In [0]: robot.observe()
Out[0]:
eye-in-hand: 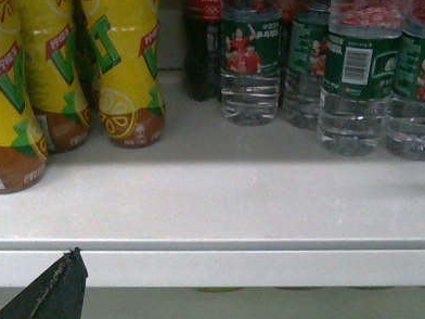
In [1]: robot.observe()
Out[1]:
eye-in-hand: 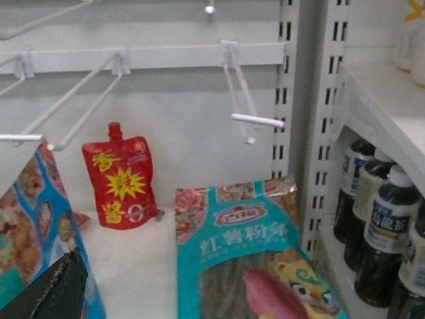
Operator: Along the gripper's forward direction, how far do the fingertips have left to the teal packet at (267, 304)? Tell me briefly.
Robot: 10.7 inches or so.
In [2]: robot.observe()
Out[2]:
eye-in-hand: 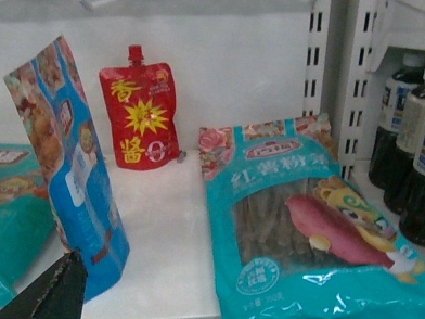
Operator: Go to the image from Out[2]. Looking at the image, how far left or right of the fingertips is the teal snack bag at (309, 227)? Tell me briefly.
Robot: Approximately 3.2 inches to the right.
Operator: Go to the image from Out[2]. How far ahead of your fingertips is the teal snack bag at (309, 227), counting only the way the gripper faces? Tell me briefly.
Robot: Approximately 10.6 inches.
